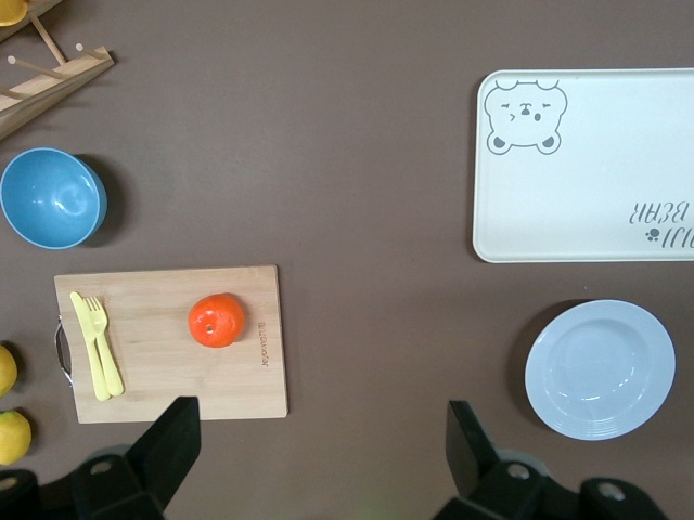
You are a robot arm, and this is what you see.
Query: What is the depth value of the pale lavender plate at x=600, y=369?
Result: Roughly 642 mm from the viewpoint.
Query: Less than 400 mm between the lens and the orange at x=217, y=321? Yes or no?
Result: no
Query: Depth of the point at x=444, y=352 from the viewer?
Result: Maybe 645 mm.
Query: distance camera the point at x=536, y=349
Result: That's 614 mm.
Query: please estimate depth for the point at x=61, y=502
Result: The depth is 101 mm.
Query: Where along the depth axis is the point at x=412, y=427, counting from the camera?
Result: 665 mm, roughly.
